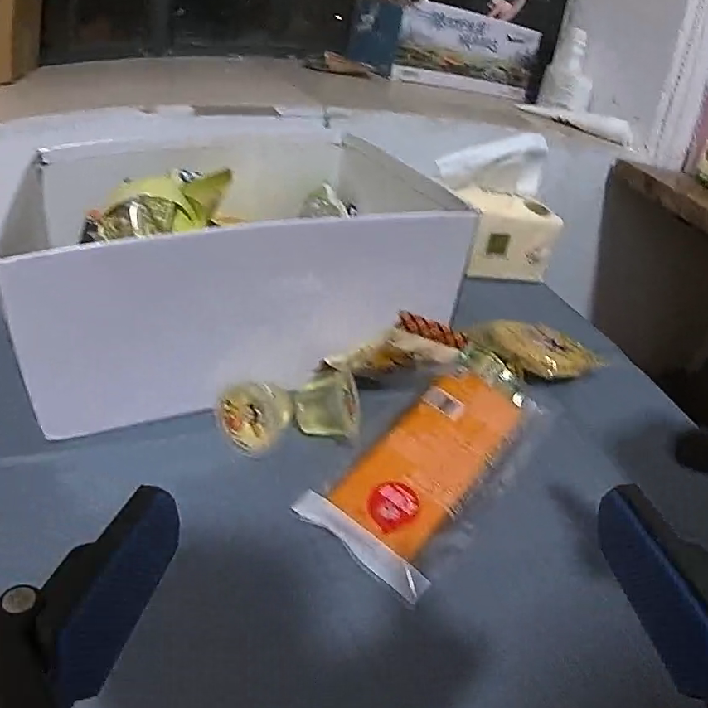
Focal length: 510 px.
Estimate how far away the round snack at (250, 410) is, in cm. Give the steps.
Actual size ≈ 4.0 cm
Edge pixels: (226, 390), (280, 434)
Size in the image = √((280 − 226)² + (434 − 390)²) = 70 px
Depth = focal length × actual size / size in the image = 510 × 4.0 / 70 = 29.1 cm
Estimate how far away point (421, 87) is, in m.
0.787
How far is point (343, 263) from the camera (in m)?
0.287
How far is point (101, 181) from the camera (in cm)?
35.8
